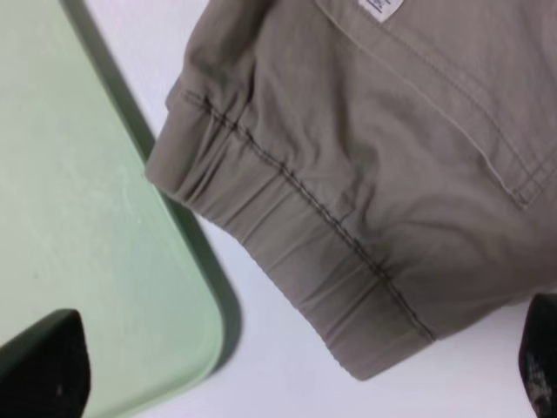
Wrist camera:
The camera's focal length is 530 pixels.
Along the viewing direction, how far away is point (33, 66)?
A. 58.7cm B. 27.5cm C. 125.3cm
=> B
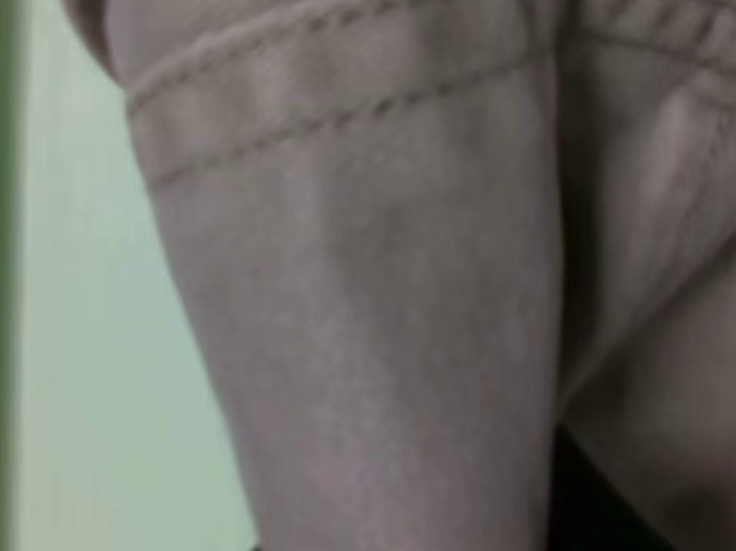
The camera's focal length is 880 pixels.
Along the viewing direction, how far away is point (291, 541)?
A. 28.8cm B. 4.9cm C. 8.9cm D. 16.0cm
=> C
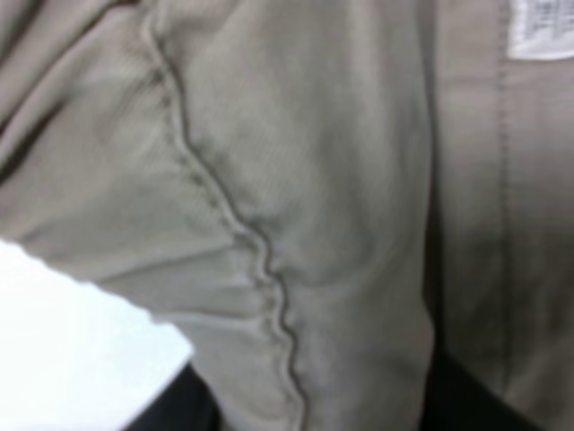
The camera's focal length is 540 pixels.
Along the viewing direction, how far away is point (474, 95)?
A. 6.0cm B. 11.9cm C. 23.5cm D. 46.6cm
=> B
